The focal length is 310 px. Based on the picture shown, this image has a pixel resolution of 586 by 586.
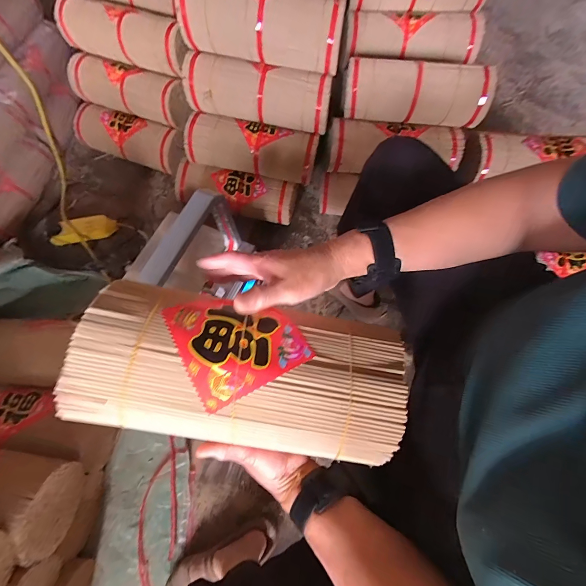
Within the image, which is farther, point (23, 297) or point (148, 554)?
point (23, 297)

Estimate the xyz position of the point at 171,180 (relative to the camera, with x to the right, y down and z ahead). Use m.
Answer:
(-0.379, -0.349, 0.957)

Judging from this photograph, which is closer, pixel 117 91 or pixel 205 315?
pixel 205 315

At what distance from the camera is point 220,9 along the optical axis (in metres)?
0.59

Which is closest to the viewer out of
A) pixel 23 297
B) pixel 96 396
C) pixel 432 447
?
pixel 96 396

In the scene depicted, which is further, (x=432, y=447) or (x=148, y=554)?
(x=148, y=554)

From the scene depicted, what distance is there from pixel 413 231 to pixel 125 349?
0.29m

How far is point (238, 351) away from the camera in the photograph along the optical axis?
0.971 feet

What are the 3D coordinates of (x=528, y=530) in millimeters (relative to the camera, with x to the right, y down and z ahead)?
(141, 143, 185)

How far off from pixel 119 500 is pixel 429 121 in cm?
113.3

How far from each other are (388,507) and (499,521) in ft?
0.45

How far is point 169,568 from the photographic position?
2.051 feet

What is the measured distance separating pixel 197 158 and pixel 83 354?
66.6 cm

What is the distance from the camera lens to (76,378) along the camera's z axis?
27.3 cm

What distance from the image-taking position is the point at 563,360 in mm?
196

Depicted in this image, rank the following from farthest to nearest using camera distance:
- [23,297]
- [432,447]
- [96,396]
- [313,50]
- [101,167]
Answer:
[101,167] > [23,297] > [313,50] > [432,447] > [96,396]

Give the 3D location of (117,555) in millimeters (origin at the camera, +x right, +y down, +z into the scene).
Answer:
(-359, 537, 630)

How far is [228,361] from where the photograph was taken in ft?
0.95

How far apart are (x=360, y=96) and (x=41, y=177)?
3.092 ft

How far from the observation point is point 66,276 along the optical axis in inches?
32.20

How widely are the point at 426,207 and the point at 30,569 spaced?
80.3 cm

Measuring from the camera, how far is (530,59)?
126.6 centimetres

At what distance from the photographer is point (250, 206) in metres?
0.85
